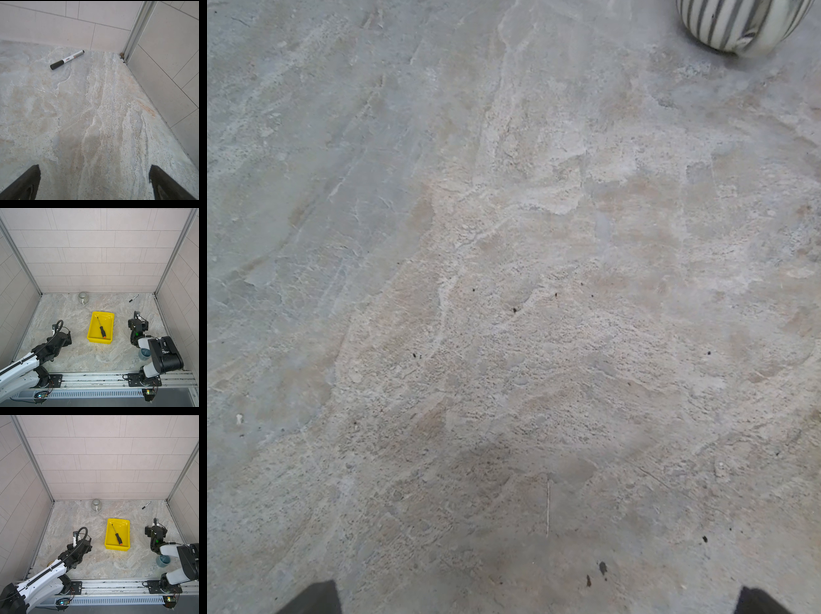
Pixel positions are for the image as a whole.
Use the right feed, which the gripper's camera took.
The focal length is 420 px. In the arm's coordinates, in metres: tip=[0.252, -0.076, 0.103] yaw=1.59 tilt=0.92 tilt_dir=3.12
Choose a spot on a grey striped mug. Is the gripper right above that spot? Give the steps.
Grey striped mug: at (738, 0)
Where the gripper would land: (528, 583)
Error right in the picture ~ 0.137 m
Error up in the picture ~ 0.326 m
Picture right, in the arm's axes = (cos(yaw), sin(yaw)) = (cos(1.59), sin(1.59)) = (-0.019, 1.000)
Picture up, in the arm's axes = (-sin(yaw), cos(yaw)) = (-1.000, -0.019)
Move = error right * picture right + error up * picture up = 0.137 * (-0.019, 1.000) + 0.326 * (-1.000, -0.019) = (-0.329, 0.131) m
New position = tip + move = (0.252, -0.076) + (-0.329, 0.131) = (-0.077, 0.055) m
Length of the move = sqrt((-0.329)**2 + 0.131**2) = 0.354 m
Lined up (within 0.02 m)? 0.354 >= 0.02, so no
